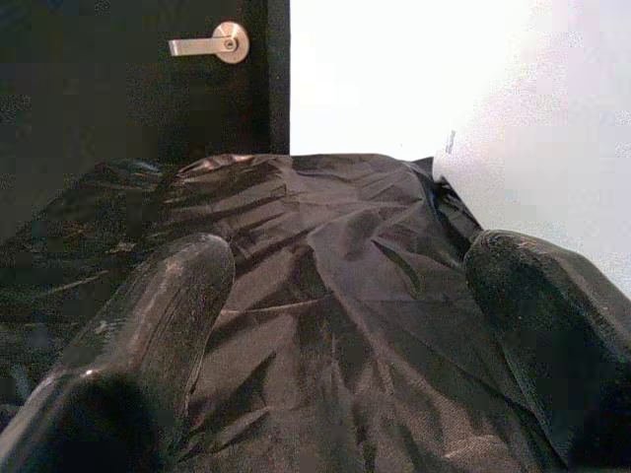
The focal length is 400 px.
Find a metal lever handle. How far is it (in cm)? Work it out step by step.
Location: (209, 43)
Opposite edges: (168, 42), (248, 42)
Apparent size = 248 - 168 = 80 px
True size ≈ 13.3 cm
Depth = focal length × true size / apparent size = 400 × 13.3 / 80 = 66.5 cm
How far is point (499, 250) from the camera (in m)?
0.09
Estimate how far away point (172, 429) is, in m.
0.07
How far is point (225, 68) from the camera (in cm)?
69.8
